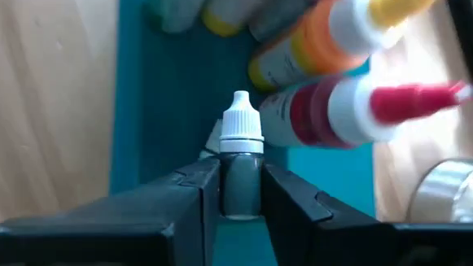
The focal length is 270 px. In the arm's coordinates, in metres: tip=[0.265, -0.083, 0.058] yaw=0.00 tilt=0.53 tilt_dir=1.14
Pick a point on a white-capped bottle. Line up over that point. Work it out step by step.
White-capped bottle: pixel (241, 159)
Where the gripper would land: (243, 167)
Offset right in the picture ≈ -0.005 m
Offset up in the picture ≈ 0.004 m
Picture right, in the arm's axes = (cos(yaw), sin(yaw)) = (cos(0.00), sin(0.00)) = (1.000, 0.000)
Picture up, in the arm's axes = (-sin(yaw), cos(yaw)) = (0.000, 1.000)
Move = offset right × picture right + offset up × picture up = -0.005 × (1.000, 0.000) + 0.004 × (0.000, 1.000) = (-0.005, 0.004) m
Goal = tip + move = (0.265, -0.083) + (-0.005, 0.004) = (0.260, -0.079) m
Distance to move = √((-0.005)² + 0.004²) = 0.006 m
Lined up before the move (within 0.02 m)? 0.006 < 0.02, so yes
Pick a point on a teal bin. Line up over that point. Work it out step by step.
Teal bin: pixel (168, 98)
Where the gripper would land: (243, 167)
Offset right in the picture ≈ -0.027 m
Offset up in the picture ≈ 0.043 m
Picture right, in the arm's axes = (cos(yaw), sin(yaw)) = (cos(0.00), sin(0.00)) = (1.000, 0.000)
Picture up, in the arm's axes = (-sin(yaw), cos(yaw)) = (0.000, 1.000)
Move = offset right × picture right + offset up × picture up = -0.027 × (1.000, 0.000) + 0.043 × (0.000, 1.000) = (-0.027, 0.043) m
Goal = tip + move = (0.265, -0.083) + (-0.027, 0.043) = (0.238, -0.040) m
Distance to move = √((-0.027)² + 0.043²) = 0.051 m
Lined up before the move (within 0.02 m)? 0.051 ≥ 0.02, so no
